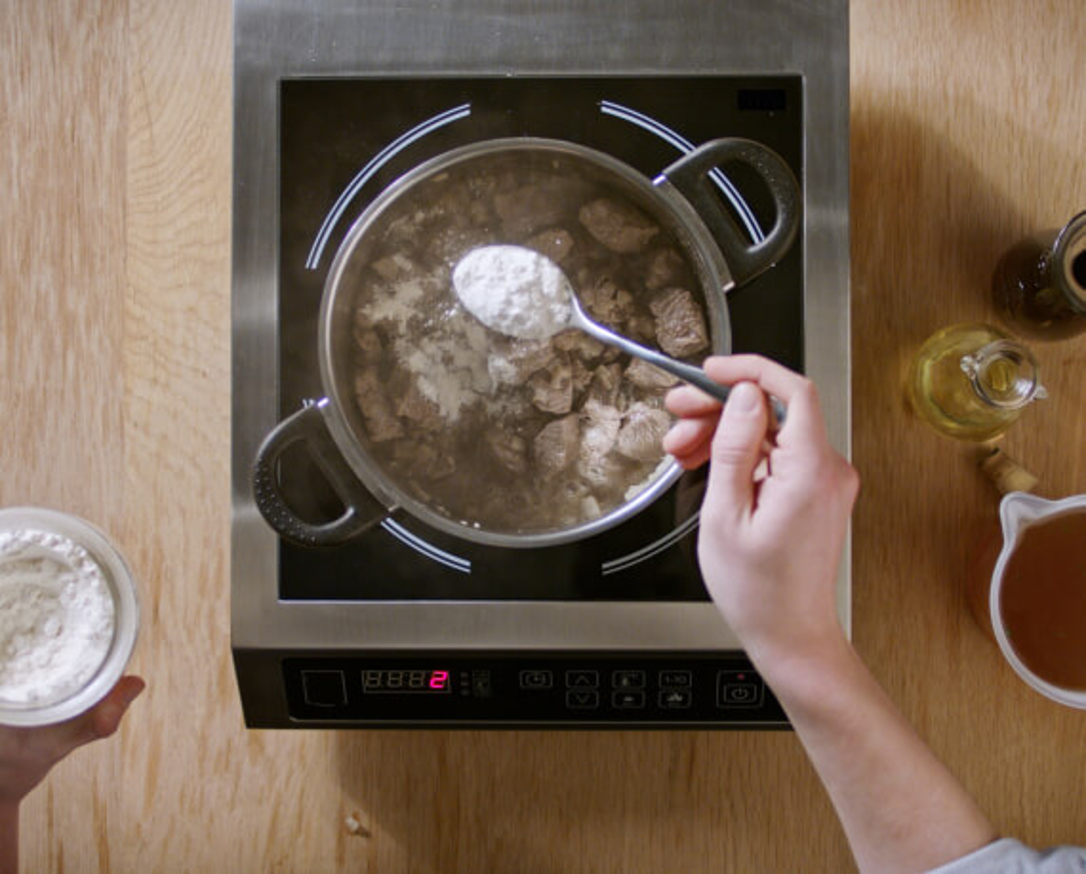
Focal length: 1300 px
Prompt: What distance is the glass oil bottle at (972,381) from the camera at? (in m) Leave out the unit.
Response: 0.689

Prompt: How far off is the surface at (654,534) from the glass oil bottle at (972,381)? (in m) Leave out the unit.
Response: 0.191

Prompt: The stainless steel pot or the surface at (898,48), which one's closer?
Response: stainless steel pot

Prompt: Q: distance between the stainless steel pot at (654,198) and the surface at (1022,715)? (in m) Leave out the unit.
Response: 0.364

Prompt: Distance of the surface at (898,48) relative to the surface at (349,395)? (in m) Leave out the unit.
Response: 0.370

Prompt: Camera distance of the surface at (654,534)? (in m) Leave out the unit.
Response: 0.657

Prompt: the camera and the surface at (349,395) more than 1.5 m apart? Answer yes or no.
Response: No.

